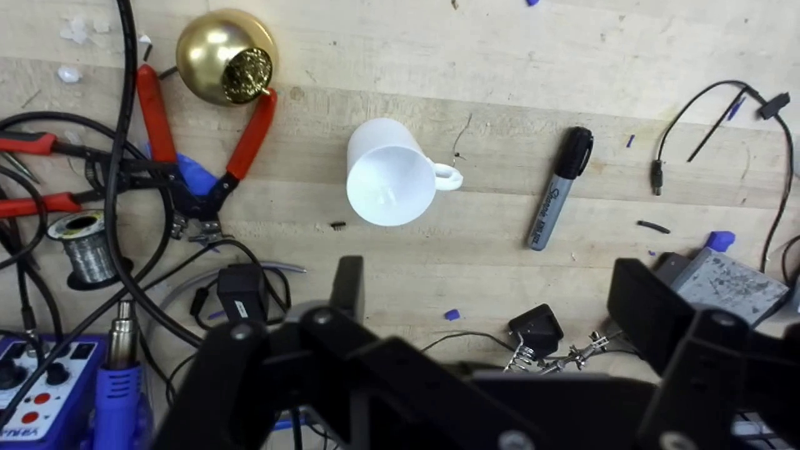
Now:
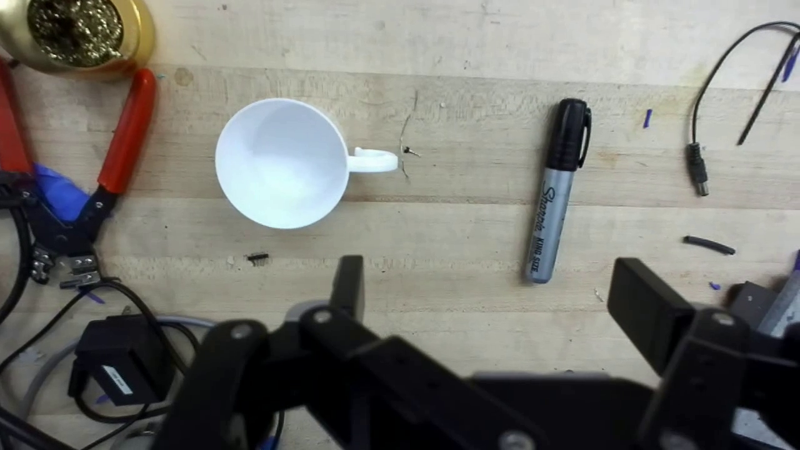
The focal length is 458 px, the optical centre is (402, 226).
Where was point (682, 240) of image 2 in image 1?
[637, 223]
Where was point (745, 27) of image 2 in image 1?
[710, 82]
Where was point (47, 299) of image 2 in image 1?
[176, 248]
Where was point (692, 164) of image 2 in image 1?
[654, 174]
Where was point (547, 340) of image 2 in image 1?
[533, 284]
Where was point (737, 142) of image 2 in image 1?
[687, 160]
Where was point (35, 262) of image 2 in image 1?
[174, 224]
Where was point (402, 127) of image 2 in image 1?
[456, 138]
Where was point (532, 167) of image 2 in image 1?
[544, 170]
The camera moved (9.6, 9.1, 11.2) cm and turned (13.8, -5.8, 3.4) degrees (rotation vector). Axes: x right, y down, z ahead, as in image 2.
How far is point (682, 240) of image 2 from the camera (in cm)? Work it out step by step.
Match in image 1: (637, 223)
Lens distortion: small
With the camera's turn undone = (637, 223) rotated by (-13.8, 5.8, -3.4) degrees = (709, 322)
Disparity in y = 322 - 240 = 82 px
Pixels from centre = 322 - 226 = 96 px
Depth = (focal length * move down - pixels from centre * move ahead) / disparity = (458 * 9.1 - 96 * 11.2) / 82 = (4167.8 - 1075.2) / 82 = 3092.6 / 82 = 37.7 cm
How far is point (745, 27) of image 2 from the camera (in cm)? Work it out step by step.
Match in image 1: (710, 82)
Lens distortion: small
With the camera's turn undone = (710, 82) rotated by (-13.8, 5.8, -3.4) degrees = (758, 171)
Disparity in y = 171 - 27 = 144 px
Pixels from centre = 171 - 226 = -55 px
Depth = (focal length * move down - pixels from centre * move ahead) / disparity = (458 * 9.1 - (-55) * 11.2) / 144 = (4167.8 - (-616)) / 144 = 4783.8 / 144 = 33.2 cm
